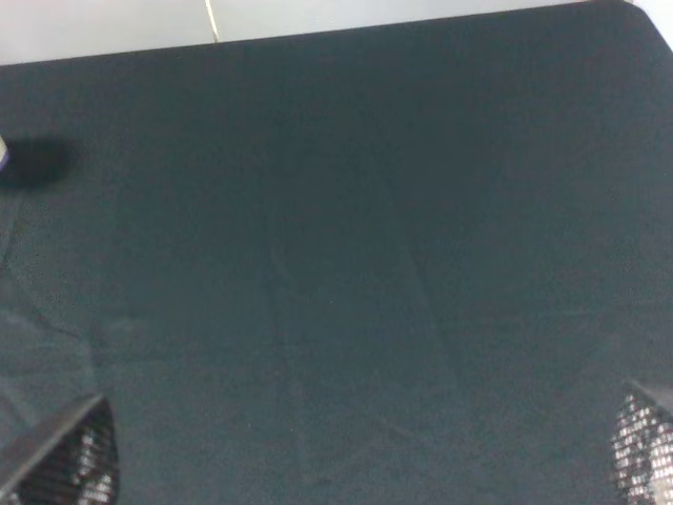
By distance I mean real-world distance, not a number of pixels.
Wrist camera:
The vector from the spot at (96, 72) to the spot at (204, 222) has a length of 26.2 centimeters.
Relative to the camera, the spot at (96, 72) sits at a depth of 65.4 centimeters.
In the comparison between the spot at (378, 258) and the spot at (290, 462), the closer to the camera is the spot at (290, 462).
